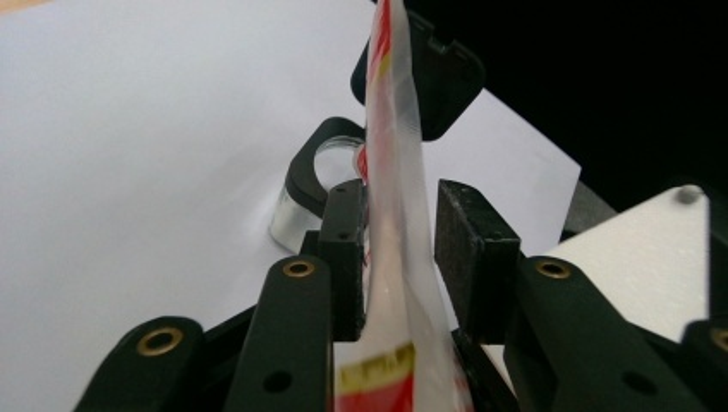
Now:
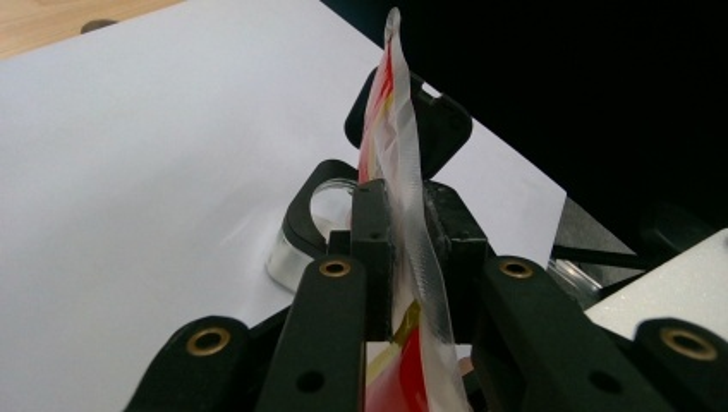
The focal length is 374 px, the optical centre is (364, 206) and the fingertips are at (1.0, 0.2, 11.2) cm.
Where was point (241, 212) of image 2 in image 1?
[244, 174]
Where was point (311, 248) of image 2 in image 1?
[315, 204]
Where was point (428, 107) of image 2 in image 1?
[438, 56]
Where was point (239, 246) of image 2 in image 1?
[241, 209]
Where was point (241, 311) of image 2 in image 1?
[241, 276]
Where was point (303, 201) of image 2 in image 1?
[306, 157]
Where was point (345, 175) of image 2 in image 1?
[351, 133]
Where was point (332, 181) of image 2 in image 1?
[336, 138]
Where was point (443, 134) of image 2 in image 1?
[455, 86]
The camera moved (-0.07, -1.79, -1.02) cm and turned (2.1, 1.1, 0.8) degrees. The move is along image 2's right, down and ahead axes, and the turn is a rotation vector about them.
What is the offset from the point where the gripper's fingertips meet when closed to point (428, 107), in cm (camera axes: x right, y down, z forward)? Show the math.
Same point in image 1: (438, 56)
Lens distortion: small
With the camera's turn undone = (438, 56) rotated by (-2.1, -1.1, -0.8) degrees = (428, 71)
Parallax in y = 71 - 107 = -36 px
Pixels from centre = 71 - 206 = -135 px
Depth = (focal length * move down - pixels from centre * move ahead) / parallax = (374 * (-1.79) - (-135) * (-1.02)) / (-36) = (-669.46 - 137.7) / (-36) = -807.16 / (-36) = 22.4 cm
Right of the camera = (x - centre x) * depth / focal length = (428 - 364) * 22.4 / 374 = 3.8 cm
Down from the camera = (y - centre y) * depth / focal length = (107 - 206) * 22.4 / 374 = -5.9 cm
From the fingertips = (right, down, depth) - fingertips = (3.8, -5.9, 22.4) - (1.0, 0.2, 11.2) = (2.8, -6.1, 11.2) cm
Would the fingertips close on that exact spot? no
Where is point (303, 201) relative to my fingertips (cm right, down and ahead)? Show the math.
Same point in image 1: (306, 157)
Lens distortion: small
With the camera's turn undone = (306, 157) rotated by (-2.1, -1.1, -0.8) degrees = (298, 172)
Parallax in y = 172 - 201 = -29 px
Pixels from centre = 172 - 206 = -34 px
Depth = (focal length * move down - pixels from centre * move ahead) / parallax = (374 * (-1.79) - (-34) * (-1.02)) / (-29) = (-669.46 - 34.68) / (-29) = -704.14 / (-29) = 24.3 cm
Right of the camera = (x - centre x) * depth / focal length = (303 - 364) * 24.3 / 374 = -4.0 cm
Down from the camera = (y - centre y) * depth / focal length = (201 - 206) * 24.3 / 374 = -0.3 cm
From the fingertips = (right, down, depth) - fingertips = (-4.0, -0.3, 24.3) - (1.0, 0.2, 11.2) = (-5.0, -0.5, 13.1) cm
Would the fingertips close on that exact spot? no
